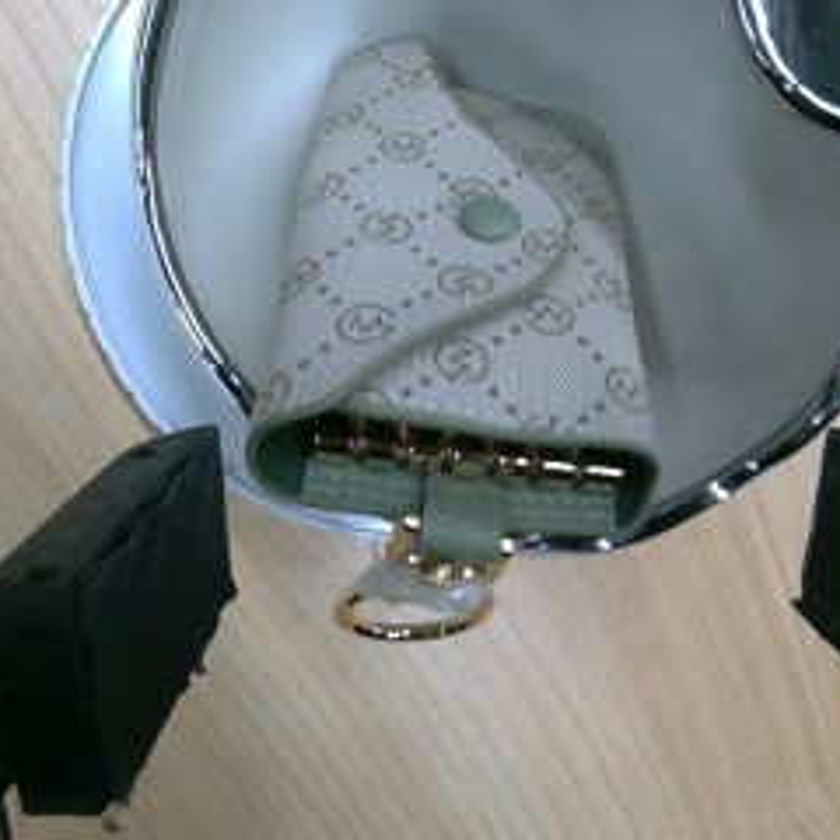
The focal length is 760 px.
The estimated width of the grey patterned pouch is six centimetres.
